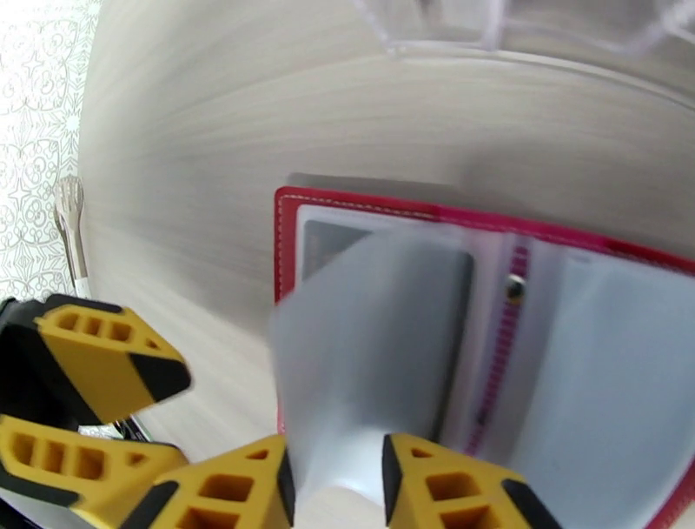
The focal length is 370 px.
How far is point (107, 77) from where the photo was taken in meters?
0.287

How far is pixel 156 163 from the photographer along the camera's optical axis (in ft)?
0.645

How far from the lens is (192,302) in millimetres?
187

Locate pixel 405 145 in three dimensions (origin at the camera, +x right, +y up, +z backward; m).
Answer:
(0.016, 0.033, -0.094)

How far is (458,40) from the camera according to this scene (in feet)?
0.251

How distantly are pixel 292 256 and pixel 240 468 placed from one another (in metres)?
0.073

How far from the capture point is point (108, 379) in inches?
4.39

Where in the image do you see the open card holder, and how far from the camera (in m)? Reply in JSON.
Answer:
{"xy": [366, 201], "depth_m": 0.103}

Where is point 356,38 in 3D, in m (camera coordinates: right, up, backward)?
(0.004, 0.071, -0.096)

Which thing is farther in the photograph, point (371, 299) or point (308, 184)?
point (308, 184)

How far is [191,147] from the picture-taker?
16.5 centimetres

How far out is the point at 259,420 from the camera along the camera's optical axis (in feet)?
0.537

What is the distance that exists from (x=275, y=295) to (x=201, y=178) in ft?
0.239

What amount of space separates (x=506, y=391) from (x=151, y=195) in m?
0.221

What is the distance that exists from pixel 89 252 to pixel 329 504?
41.5 cm

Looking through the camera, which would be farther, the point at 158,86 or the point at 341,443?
the point at 158,86

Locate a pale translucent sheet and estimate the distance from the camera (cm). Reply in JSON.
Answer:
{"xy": [374, 349], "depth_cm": 9.5}

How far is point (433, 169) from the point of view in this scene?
89 millimetres
